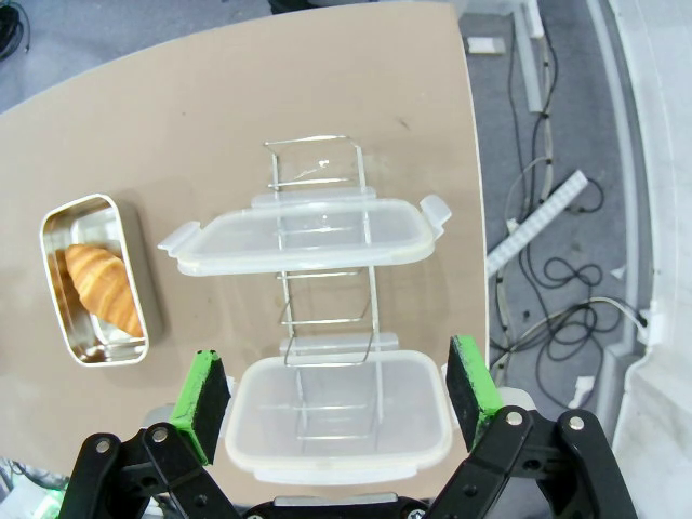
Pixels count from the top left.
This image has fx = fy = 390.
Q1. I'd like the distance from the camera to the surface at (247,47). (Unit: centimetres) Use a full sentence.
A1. The estimated depth of the surface at (247,47) from the camera is 37.0 centimetres.

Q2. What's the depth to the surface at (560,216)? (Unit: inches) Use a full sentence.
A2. The estimated depth of the surface at (560,216) from the camera is 49.3 inches.

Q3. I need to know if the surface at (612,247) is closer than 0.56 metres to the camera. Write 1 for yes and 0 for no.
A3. 0

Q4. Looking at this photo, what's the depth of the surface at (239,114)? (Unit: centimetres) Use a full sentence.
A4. The z-distance from the camera to the surface at (239,114) is 38.3 centimetres.

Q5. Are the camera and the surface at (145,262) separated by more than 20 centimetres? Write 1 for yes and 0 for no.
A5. 1

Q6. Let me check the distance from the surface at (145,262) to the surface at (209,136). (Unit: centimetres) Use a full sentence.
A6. The distance separating the surface at (145,262) and the surface at (209,136) is roughly 16.0 centimetres.

